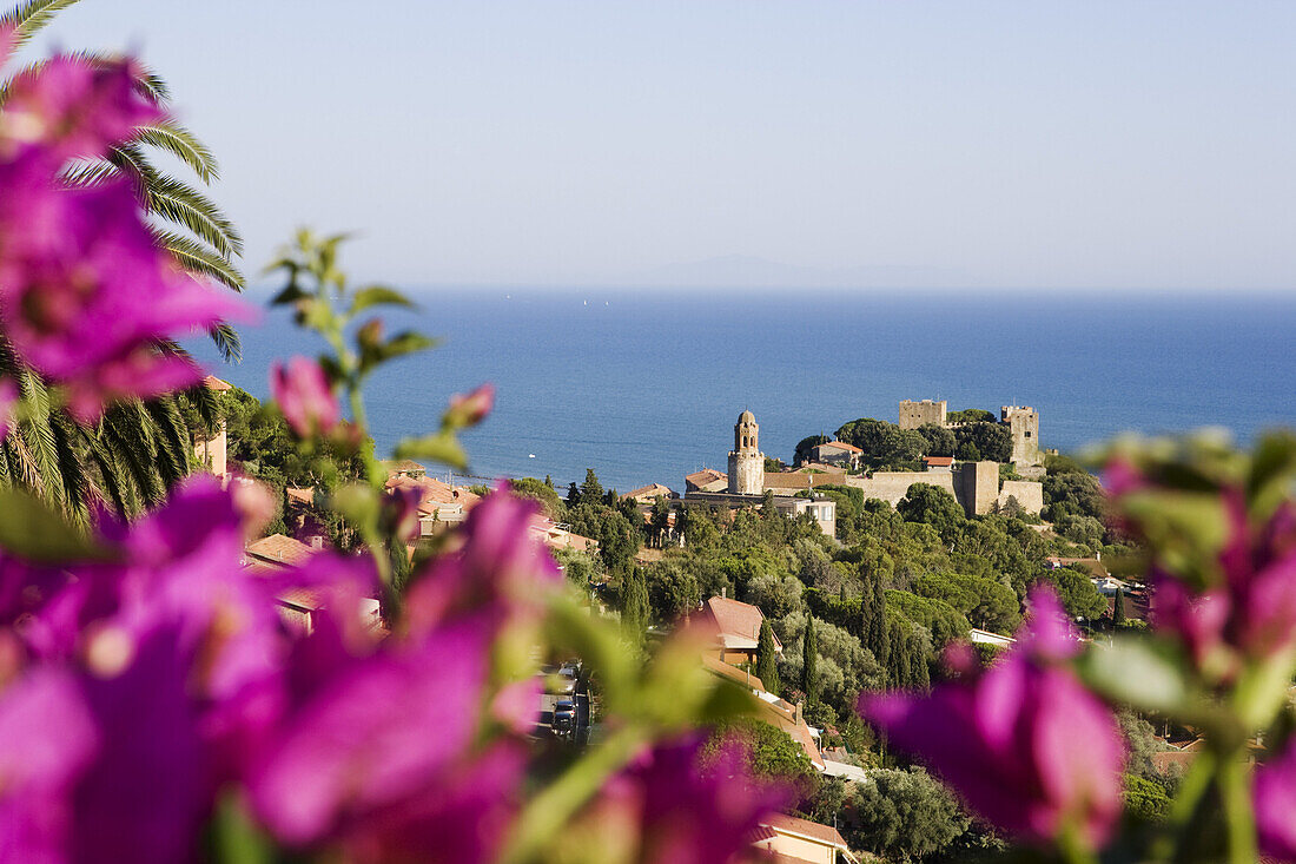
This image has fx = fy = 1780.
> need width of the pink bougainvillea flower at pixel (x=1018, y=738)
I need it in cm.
Roughly 4.0 centimetres
